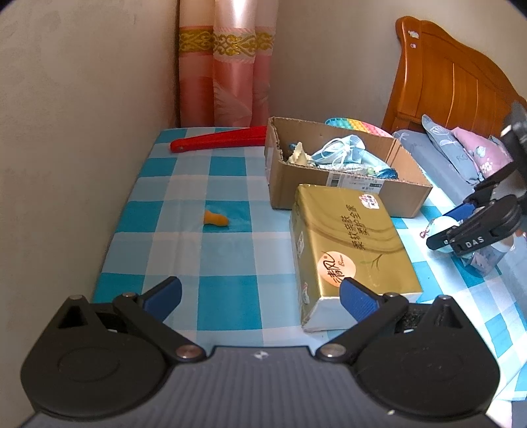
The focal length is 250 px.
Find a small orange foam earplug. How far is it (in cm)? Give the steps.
Pixel: (214, 219)
Endpoints: (203, 216), (228, 220)
Size in pixels = √((228 − 203)² + (220 − 216)²) = 25 px
True size ≈ 2.8 cm
Depth = focal length × true size ÷ size in pixels = 250 × 2.8 ÷ 25 = 28.0 cm
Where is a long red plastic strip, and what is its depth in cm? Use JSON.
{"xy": [253, 136], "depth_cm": 41.7}
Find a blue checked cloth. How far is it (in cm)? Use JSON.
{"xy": [235, 272], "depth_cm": 23.1}
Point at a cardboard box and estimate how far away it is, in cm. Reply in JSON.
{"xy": [403, 197], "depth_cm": 28.7}
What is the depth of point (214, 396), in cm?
4.3
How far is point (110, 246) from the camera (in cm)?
23.5
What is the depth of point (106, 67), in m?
0.18
